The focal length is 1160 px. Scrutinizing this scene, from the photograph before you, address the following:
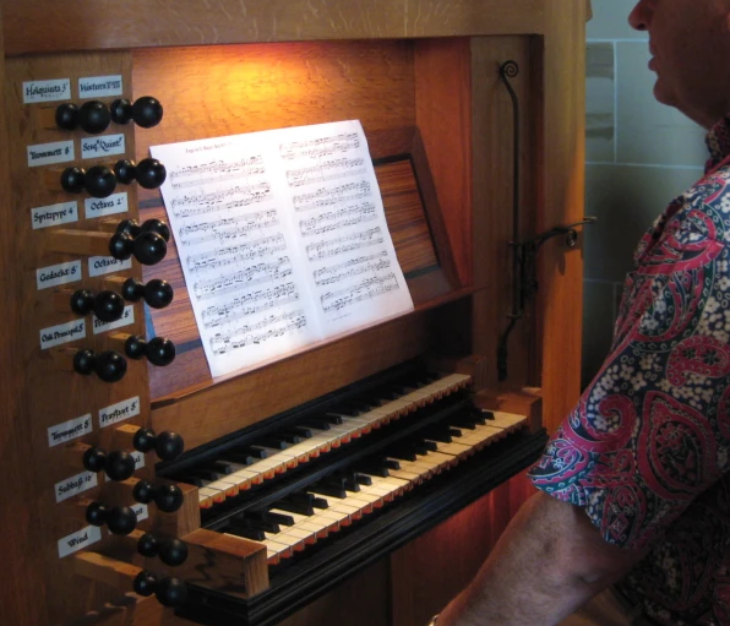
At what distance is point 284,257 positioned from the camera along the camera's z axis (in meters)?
2.14

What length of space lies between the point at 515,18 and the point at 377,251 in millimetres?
597

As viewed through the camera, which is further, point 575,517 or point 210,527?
point 210,527

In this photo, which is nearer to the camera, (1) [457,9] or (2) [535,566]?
(2) [535,566]

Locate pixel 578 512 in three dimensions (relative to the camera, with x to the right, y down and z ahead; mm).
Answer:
(259, 242, 1406)

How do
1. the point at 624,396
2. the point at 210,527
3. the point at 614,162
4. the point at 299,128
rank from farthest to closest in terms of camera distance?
the point at 614,162 > the point at 299,128 > the point at 210,527 > the point at 624,396

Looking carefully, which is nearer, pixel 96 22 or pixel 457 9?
pixel 96 22

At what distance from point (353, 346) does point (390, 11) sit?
666 mm

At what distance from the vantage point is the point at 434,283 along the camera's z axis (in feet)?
8.35

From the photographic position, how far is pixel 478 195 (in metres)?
2.55

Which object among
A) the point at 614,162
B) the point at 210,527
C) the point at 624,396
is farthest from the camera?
the point at 614,162

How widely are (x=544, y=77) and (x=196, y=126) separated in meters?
0.91

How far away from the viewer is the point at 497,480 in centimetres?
230

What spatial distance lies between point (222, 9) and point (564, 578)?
99cm

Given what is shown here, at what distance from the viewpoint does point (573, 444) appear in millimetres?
1397

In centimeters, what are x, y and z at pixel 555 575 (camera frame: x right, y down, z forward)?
(23, 32, 143)

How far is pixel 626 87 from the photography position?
3870 millimetres

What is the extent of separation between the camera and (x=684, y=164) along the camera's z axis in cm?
381

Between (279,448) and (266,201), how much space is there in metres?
0.45

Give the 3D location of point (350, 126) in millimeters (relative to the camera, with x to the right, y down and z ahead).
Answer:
(-29, -381, 2377)

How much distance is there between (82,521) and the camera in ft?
5.53

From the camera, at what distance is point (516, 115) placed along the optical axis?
8.39ft

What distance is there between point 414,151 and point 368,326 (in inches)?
19.9
